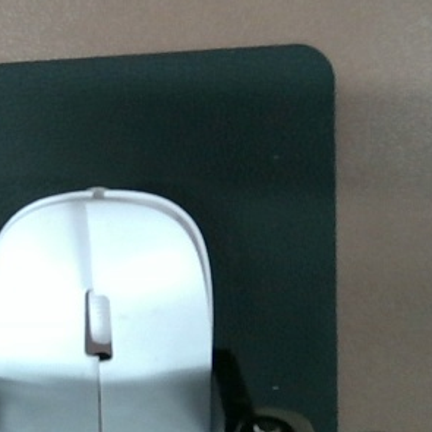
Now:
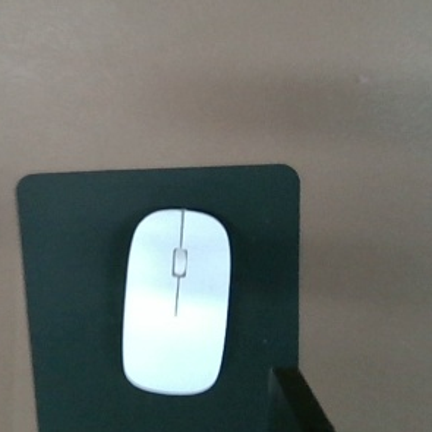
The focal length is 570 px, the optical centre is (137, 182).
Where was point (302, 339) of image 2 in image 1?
[343, 384]
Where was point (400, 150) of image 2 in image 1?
out of view
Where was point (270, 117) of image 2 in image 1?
out of view
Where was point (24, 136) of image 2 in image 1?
out of view
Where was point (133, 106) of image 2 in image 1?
out of view
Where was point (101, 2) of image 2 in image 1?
out of view
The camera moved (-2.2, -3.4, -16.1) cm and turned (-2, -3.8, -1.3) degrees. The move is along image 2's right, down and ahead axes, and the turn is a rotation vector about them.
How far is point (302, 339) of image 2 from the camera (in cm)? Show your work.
Same point in image 1: (343, 384)
Lens distortion: small
With the camera's turn undone = (343, 384) rotated by (2, 3.8, 1.3) degrees = (380, 372)
Shift in x = 380 - 302 = 78 px
Pixels from centre = 380 - 137 = 243 px
Depth = (focal length · move right - pixels from centre · move ahead) / shift = (570 · (-2.2) - 243 · (-16.1)) / 78 = (-1254 - (-3912.3)) / 78 = 2658.3 / 78 = 34.1 cm
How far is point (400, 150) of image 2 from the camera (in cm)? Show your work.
Same point in image 1: out of view, so can't triangulate
Estimated depth ≈ 31.8 cm
